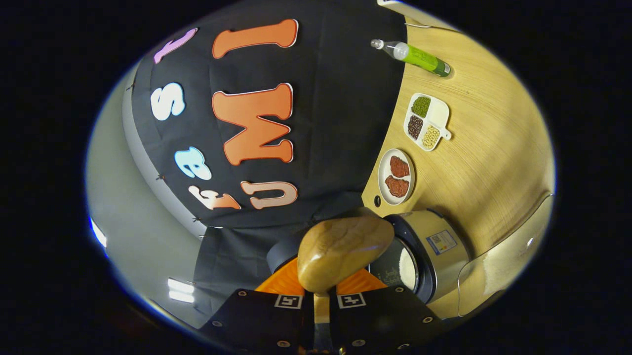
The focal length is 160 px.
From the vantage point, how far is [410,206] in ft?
1.476

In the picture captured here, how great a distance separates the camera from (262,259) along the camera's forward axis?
838 millimetres

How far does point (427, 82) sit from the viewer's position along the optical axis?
10.35 inches

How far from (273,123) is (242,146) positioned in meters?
0.172

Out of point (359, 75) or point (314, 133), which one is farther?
point (314, 133)

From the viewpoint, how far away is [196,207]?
871 millimetres

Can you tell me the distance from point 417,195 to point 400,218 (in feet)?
0.745

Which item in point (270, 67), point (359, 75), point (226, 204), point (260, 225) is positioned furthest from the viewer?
point (260, 225)

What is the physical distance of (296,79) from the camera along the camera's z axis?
39.5cm

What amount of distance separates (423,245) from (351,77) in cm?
54.3

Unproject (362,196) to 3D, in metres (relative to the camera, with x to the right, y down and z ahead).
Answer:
(0.263, 0.104, 0.900)

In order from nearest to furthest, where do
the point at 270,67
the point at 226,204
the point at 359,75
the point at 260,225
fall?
the point at 270,67
the point at 359,75
the point at 226,204
the point at 260,225

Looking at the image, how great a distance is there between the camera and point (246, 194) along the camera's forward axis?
0.787m

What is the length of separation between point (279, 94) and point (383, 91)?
1.181 feet

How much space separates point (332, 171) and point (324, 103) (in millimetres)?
356

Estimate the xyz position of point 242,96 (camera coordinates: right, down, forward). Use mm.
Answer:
(-254, -323, 411)

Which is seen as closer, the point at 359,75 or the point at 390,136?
the point at 359,75

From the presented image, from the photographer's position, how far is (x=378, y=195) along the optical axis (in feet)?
2.260

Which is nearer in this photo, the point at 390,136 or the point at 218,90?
the point at 218,90

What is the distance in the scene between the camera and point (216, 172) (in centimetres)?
65.5

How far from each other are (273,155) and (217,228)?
36.27 inches

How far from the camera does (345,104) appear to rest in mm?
481

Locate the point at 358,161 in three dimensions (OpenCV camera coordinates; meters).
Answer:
(0.186, -0.098, 0.692)
